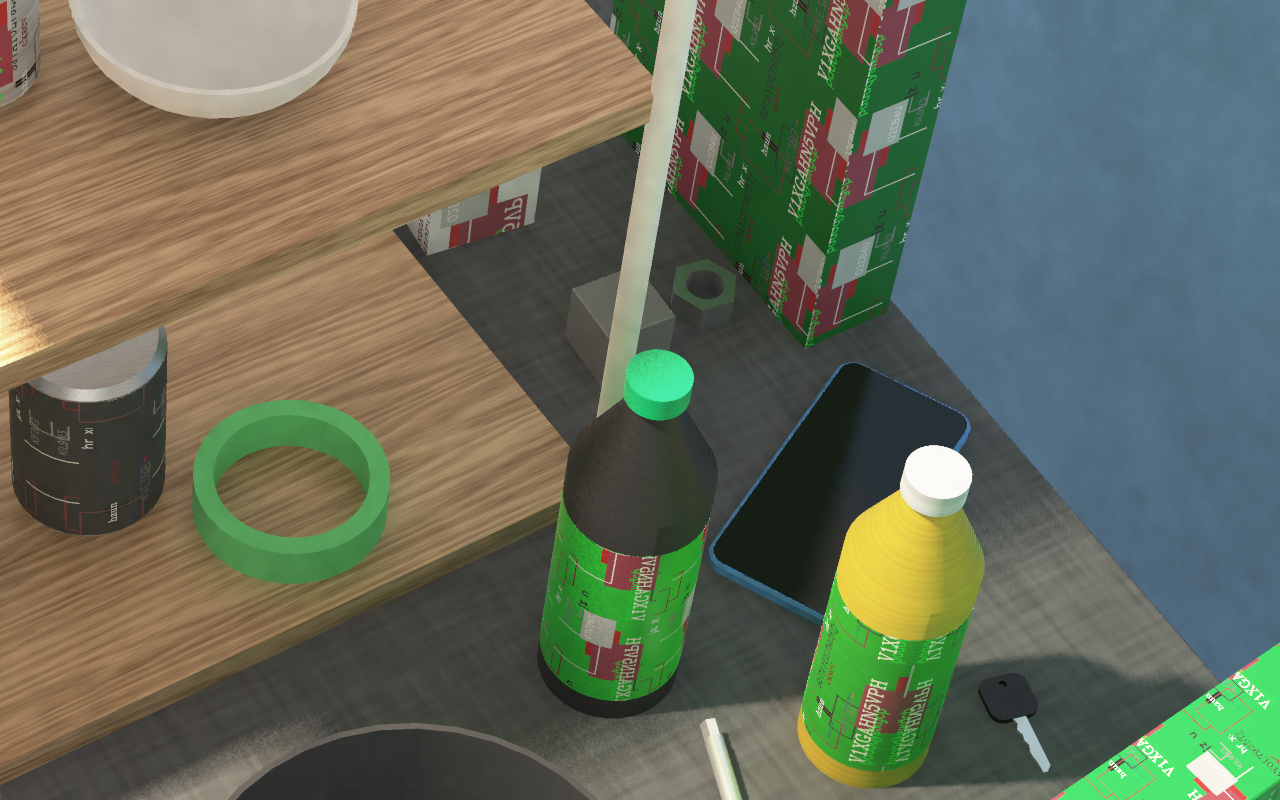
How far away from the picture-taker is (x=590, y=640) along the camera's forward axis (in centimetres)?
163.5

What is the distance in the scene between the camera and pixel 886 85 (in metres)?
1.704

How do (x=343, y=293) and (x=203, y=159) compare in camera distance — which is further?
(x=343, y=293)

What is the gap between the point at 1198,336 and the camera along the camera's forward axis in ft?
6.776

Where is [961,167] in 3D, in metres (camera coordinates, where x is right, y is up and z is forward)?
(0.204, 0.148, 2.220)

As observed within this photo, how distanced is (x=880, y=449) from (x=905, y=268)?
544 millimetres

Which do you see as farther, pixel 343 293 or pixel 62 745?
pixel 343 293

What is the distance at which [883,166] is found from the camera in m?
1.757

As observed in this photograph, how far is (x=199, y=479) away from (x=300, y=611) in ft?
0.268

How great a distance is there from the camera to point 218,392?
5.769ft

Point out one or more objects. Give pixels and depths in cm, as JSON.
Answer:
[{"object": "phone", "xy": [828, 485], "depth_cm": 177.6}, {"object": "nut", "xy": [708, 283], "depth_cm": 185.7}]

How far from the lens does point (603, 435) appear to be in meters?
1.561

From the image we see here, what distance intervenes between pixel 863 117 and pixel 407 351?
0.875 feet

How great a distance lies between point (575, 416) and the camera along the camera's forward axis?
70.73 inches

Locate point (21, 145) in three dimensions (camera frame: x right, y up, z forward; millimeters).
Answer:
(-261, 107, 1472)

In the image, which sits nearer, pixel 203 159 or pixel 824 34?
pixel 203 159

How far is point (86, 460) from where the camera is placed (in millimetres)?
1642

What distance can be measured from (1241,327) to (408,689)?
0.605 metres
